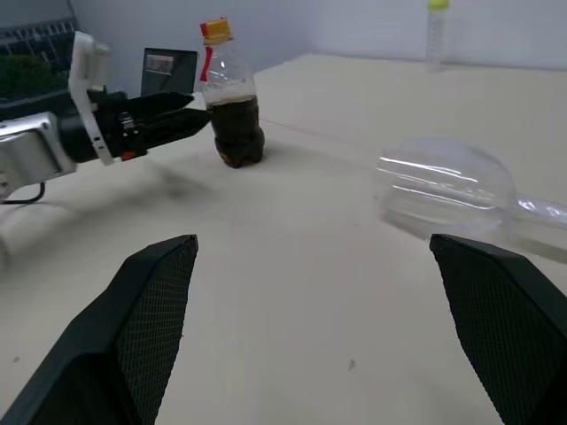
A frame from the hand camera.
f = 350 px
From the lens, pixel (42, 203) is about 41.4 centimetres away.
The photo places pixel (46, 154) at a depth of 32.5 centimetres.
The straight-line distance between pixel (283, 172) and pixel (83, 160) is 20.7 centimetres.
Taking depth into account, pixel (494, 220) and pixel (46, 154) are 38.8 centimetres apart.
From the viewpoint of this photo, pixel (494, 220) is 24.4 centimetres away.
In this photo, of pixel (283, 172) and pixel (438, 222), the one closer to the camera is pixel (438, 222).
